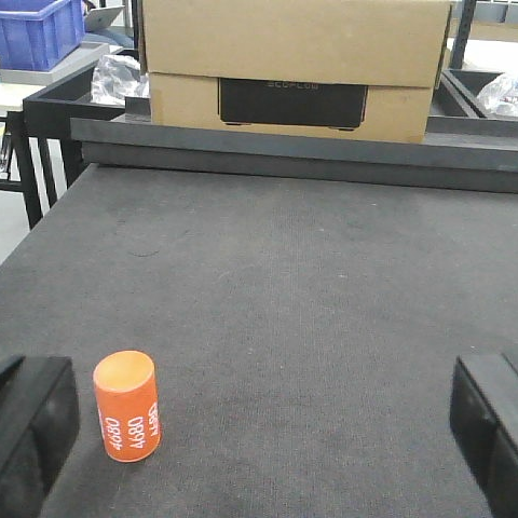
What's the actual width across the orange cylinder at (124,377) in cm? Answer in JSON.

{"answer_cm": 4.2}

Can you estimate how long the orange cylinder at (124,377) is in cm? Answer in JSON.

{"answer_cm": 8.7}

